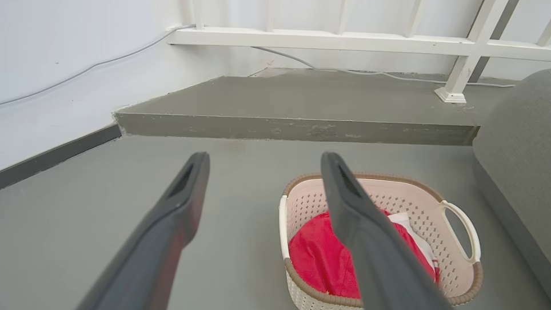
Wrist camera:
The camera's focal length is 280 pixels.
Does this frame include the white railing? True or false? true
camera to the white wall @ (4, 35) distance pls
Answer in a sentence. From the lens, the white wall @ (4, 35) is about 0.487 metres away.
